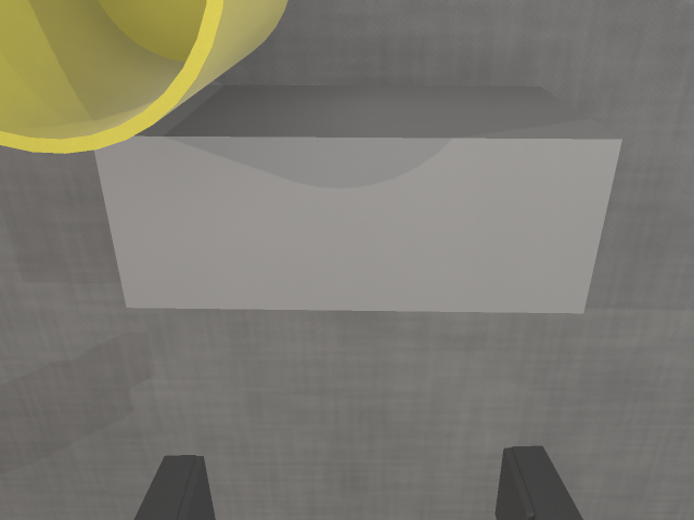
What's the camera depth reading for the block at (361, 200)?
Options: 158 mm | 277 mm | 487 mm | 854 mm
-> 158 mm
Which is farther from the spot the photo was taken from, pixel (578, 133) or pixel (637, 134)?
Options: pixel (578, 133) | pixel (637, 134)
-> pixel (637, 134)
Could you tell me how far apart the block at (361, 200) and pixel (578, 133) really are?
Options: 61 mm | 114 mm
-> 61 mm
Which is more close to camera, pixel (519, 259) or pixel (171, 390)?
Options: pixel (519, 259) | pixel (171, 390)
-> pixel (519, 259)
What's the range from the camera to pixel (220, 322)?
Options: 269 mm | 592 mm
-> 269 mm
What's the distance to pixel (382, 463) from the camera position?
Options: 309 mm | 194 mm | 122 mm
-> 309 mm
